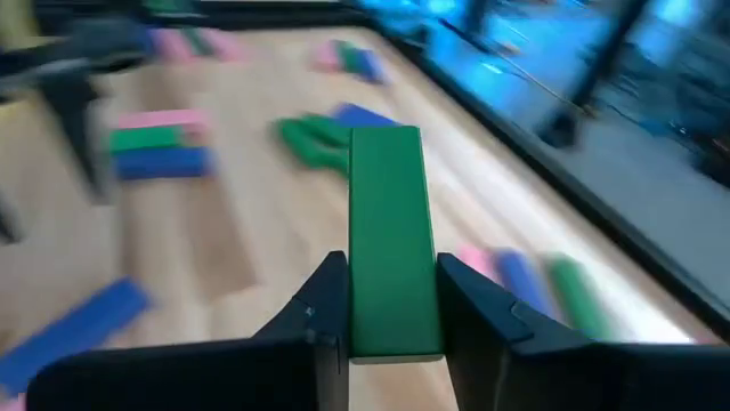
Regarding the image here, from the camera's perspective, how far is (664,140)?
2510 millimetres

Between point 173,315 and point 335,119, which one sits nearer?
point 173,315

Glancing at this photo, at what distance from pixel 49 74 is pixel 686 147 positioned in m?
3.133

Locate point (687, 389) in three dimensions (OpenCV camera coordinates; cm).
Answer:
(3.3, 1.9, 3.8)

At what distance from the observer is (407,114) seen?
47.5cm

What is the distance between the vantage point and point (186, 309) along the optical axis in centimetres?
24.8

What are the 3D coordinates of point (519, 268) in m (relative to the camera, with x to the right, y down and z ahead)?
(0.123, 0.052, 0.310)

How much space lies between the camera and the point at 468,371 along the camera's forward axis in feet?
0.259

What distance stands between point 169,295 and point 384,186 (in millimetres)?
216

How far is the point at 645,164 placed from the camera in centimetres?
226.5

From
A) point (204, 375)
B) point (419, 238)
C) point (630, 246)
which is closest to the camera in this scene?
point (204, 375)

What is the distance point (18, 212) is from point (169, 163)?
10.9 centimetres

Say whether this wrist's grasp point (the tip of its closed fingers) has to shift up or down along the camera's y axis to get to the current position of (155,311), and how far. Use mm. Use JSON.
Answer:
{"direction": "down", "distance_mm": 51}

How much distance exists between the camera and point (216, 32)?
0.543m

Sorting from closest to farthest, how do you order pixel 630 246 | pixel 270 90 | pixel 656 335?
1. pixel 656 335
2. pixel 630 246
3. pixel 270 90

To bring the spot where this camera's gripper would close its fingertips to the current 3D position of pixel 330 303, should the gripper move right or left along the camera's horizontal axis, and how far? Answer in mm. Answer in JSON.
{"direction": "left", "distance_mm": 19}

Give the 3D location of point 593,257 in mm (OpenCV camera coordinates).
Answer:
(211, 49, 351)

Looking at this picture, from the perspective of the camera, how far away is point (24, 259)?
0.252m

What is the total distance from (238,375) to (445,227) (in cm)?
31.9

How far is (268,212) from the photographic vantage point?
12.64 inches

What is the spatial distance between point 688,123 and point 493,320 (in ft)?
10.233

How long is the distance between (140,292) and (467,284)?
0.805 feet

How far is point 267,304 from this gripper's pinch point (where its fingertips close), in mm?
181

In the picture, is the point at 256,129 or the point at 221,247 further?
the point at 256,129

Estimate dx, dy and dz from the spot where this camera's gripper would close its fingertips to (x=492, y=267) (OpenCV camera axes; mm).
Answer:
(93, 35, 212)

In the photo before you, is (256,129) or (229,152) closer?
(229,152)

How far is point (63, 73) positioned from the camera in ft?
0.710
